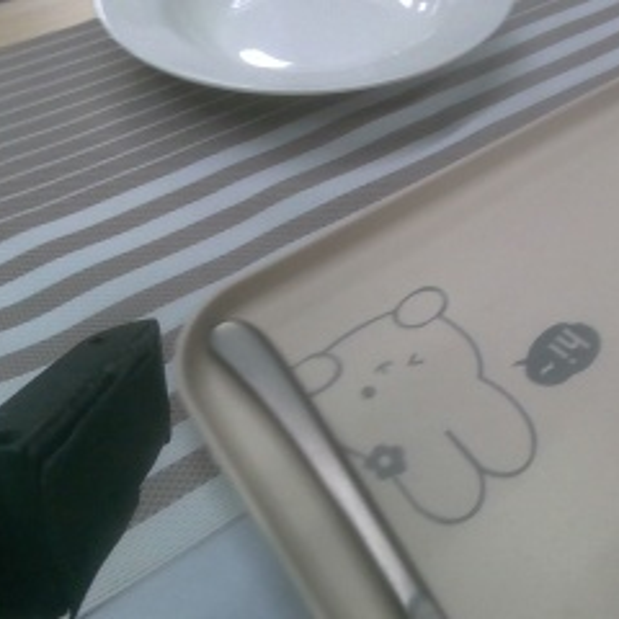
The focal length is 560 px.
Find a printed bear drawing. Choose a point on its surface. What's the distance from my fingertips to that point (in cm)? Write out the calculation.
Where the fingertips would meet: pixel (398, 346), depth ≈ 11.4 cm
Printed bear drawing: pixel (437, 432), depth ≈ 17.6 cm
Forward = object depth − fingertip depth = 17.6 − 11.4 = 6.2 cm
Right of the fingertips ≈ 1.7 cm
Down from the fingertips ≈ 3.1 cm
Distance = √(forward² + right² + down²) = √(6.2² + 1.7² + 3.1²) = 7.1 cm
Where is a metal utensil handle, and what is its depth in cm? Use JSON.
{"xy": [243, 346], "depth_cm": 19.2}
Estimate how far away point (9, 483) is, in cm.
6.0
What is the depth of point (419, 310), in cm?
20.2
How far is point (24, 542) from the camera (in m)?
0.06
